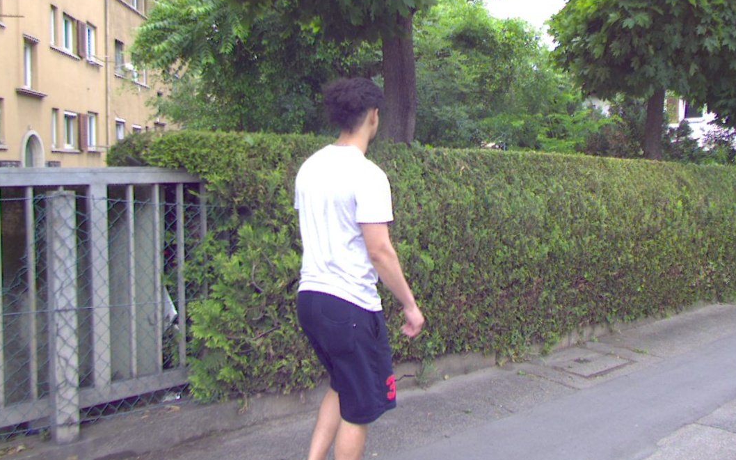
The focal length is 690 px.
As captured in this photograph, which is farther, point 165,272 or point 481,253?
point 481,253

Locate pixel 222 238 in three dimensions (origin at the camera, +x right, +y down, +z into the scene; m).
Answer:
(-0.79, 0.04, 3.75)

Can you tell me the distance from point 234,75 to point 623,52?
302 inches

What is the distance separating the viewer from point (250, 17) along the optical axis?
500 cm

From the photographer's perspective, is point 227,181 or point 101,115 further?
point 101,115

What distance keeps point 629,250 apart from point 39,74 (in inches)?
691

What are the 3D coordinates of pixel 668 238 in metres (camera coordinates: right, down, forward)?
(2.99, 0.07, 6.93)

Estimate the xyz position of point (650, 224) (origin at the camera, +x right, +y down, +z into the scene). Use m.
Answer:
(2.67, -0.05, 6.60)

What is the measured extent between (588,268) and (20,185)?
14.9 ft

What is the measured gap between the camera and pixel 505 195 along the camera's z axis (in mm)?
5112

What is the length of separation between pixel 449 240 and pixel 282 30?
1.96 metres

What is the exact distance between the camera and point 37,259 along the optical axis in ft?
10.1

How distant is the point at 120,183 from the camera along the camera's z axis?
3.46 m

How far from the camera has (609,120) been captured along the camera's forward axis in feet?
42.8

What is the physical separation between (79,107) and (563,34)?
18.8m

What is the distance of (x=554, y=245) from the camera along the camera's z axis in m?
5.54

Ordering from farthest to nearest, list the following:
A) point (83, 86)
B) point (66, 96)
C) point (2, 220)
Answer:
point (83, 86) > point (66, 96) > point (2, 220)

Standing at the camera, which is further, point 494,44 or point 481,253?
point 494,44

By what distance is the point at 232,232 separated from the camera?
150 inches

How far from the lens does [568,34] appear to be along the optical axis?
7.67m

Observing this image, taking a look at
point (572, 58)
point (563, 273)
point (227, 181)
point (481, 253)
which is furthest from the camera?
point (572, 58)

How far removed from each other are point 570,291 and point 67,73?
1957cm

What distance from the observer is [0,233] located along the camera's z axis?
10.1 ft
